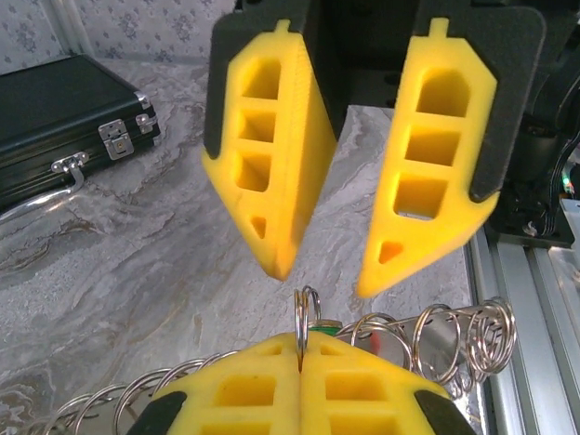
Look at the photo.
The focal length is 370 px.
* **the spot at [275, 43] distance from lens:** 90mm
* **the spot at [372, 154] / the spot at [346, 297] distance:** 200mm
* **distance camera to the spot at [372, 154]:** 421mm
* **nearer item, the spot at [71, 257] vs the spot at [112, 336]:** the spot at [112, 336]
* **the spot at [198, 318] z distance from camera:** 274mm
* **estimated depth of the spot at [346, 297]:** 282mm
* **estimated 3D distance, the spot at [198, 318] to the spot at [71, 257]:** 138mm
* **the spot at [88, 359] camera distance:** 252mm
